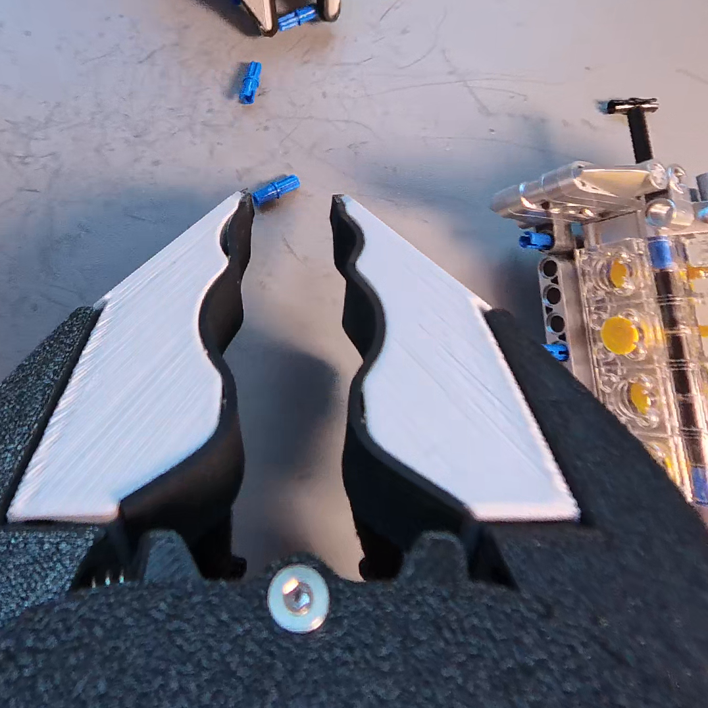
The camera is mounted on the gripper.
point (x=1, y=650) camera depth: 5.1 centimeters
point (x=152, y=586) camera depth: 5.6 centimeters
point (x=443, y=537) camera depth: 6.7 centimeters
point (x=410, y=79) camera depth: 17.6 centimeters
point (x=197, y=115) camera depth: 16.3 centimeters
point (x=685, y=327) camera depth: 14.2 centimeters
